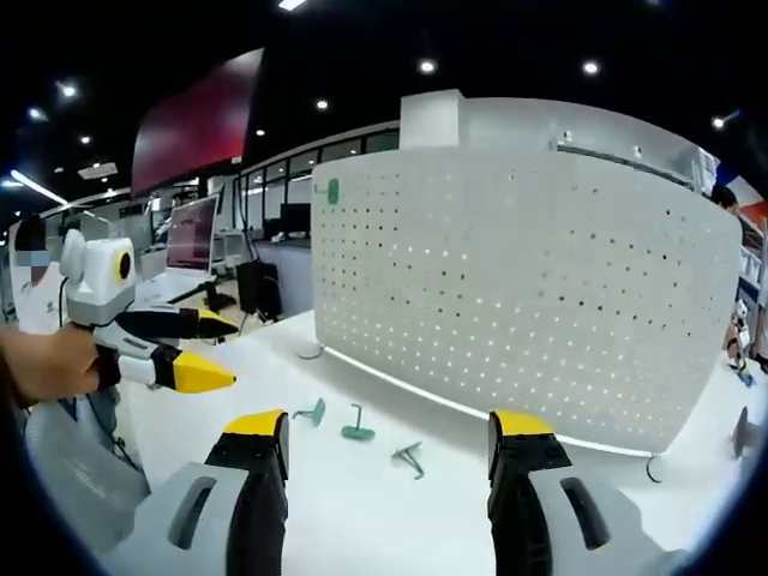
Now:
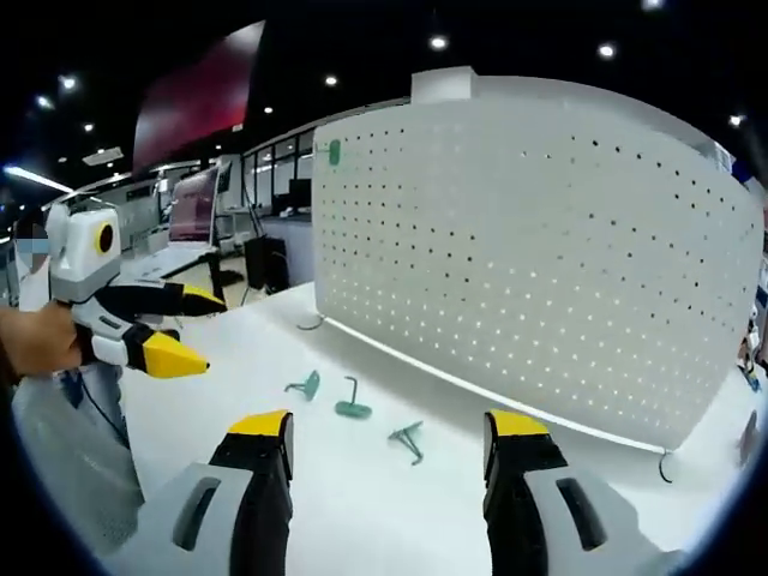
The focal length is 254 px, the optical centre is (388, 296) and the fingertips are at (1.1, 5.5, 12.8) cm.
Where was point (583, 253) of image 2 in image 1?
[564, 286]
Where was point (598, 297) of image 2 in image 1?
[576, 326]
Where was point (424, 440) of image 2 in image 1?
[425, 458]
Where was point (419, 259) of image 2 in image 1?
[414, 295]
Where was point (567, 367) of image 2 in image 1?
[550, 388]
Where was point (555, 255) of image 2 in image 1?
[538, 288]
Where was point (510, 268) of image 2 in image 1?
[497, 302]
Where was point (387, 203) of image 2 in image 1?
[383, 241]
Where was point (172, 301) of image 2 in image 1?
[189, 325]
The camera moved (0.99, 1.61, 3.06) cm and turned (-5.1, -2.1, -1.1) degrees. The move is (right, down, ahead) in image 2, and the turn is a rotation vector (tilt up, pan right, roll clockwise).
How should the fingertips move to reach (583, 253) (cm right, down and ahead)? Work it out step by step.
Same point in image 1: (564, 286)
Lens distortion: too large to triangulate
Depth ≈ 19.5 cm
Right of the camera ≈ 19.5 cm
Down from the camera ≈ -4.3 cm
From the fingertips = (right, down, depth) - fingertips = (19.5, -4.3, 19.5) - (1.1, 5.5, 12.8) = (18.4, -9.8, 6.7) cm
Between the fingers? no
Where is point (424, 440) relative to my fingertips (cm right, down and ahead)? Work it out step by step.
Same point in image 1: (425, 458)
Lens distortion: too large to triangulate
Depth ≈ 25.0 cm
Right of the camera ≈ 4.1 cm
Down from the camera ≈ 16.1 cm
From the fingertips = (right, down, depth) - fingertips = (4.1, 16.1, 25.0) - (1.1, 5.5, 12.8) = (3.0, 10.6, 12.2) cm
Between the fingers? no
